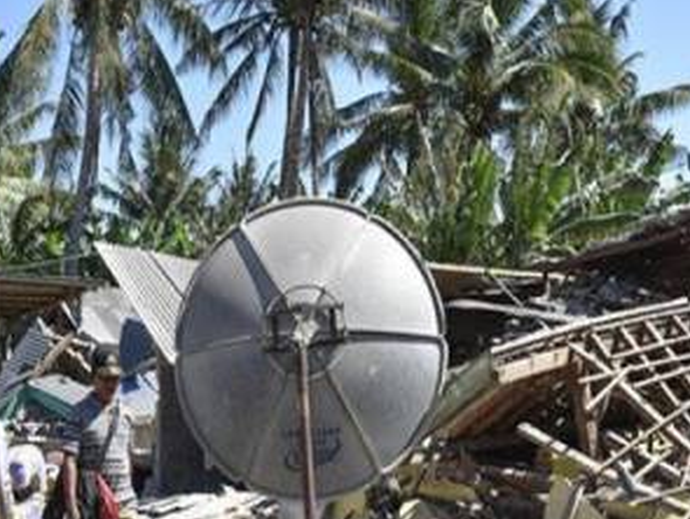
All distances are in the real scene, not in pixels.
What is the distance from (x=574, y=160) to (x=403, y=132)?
4.03 m

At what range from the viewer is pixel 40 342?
57.4 feet

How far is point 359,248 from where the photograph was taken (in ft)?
28.0

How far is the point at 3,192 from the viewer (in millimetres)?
33830

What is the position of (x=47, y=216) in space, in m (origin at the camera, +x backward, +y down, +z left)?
(-33.14, -1.14, 7.80)

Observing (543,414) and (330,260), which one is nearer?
(330,260)

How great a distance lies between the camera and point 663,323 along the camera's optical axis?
11672mm

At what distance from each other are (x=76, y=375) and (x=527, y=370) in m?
8.73

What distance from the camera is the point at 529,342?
1074cm

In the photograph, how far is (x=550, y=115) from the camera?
28.1 metres

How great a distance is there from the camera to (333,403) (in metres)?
8.42

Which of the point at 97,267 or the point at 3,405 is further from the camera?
the point at 97,267

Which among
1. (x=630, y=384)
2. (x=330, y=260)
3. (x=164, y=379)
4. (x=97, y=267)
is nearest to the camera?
(x=330, y=260)

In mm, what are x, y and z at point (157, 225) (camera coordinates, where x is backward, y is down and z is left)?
(-28410, -761, 4191)

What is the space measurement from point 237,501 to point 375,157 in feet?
58.2

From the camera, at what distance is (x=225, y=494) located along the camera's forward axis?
39.9 feet

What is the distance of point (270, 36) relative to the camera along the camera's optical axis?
27813 mm

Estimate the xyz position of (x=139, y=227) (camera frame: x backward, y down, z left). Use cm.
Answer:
(-3085, -77, 501)

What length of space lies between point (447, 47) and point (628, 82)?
11.1 meters

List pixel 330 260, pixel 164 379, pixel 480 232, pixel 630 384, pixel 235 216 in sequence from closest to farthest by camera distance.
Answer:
1. pixel 330 260
2. pixel 630 384
3. pixel 164 379
4. pixel 480 232
5. pixel 235 216

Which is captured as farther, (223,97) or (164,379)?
(223,97)

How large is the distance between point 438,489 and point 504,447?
3.69 ft

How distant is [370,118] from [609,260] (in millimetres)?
14134
